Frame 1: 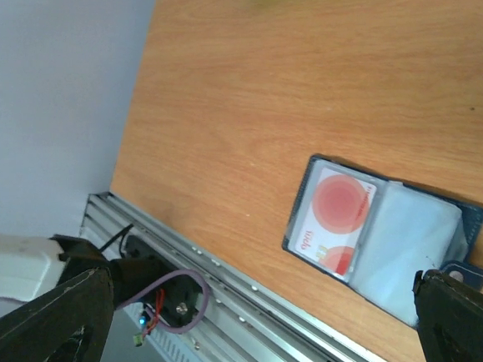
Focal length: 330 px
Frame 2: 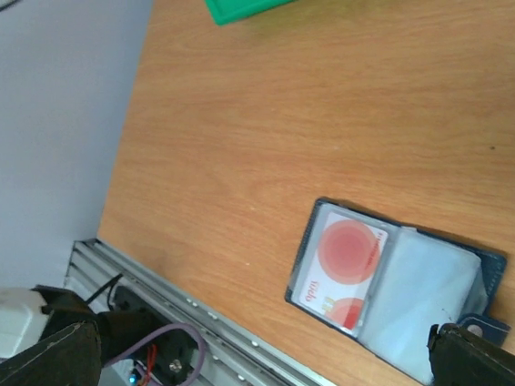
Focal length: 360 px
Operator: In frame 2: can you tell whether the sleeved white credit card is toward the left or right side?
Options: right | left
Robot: right
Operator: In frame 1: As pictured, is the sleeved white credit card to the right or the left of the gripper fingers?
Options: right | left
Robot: right
